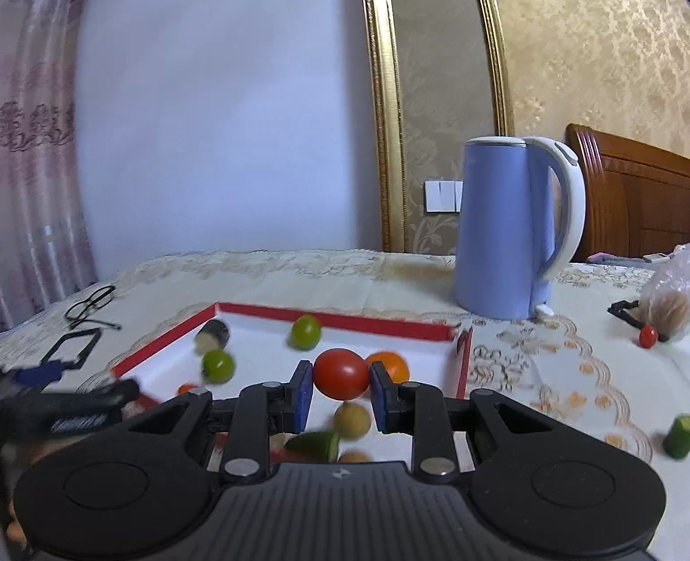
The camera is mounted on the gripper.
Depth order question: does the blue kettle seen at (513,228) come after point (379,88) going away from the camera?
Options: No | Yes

No

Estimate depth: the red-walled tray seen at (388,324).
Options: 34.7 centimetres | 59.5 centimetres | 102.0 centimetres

34.7 centimetres

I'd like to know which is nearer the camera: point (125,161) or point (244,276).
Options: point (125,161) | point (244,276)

point (244,276)

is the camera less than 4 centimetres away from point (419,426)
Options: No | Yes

No

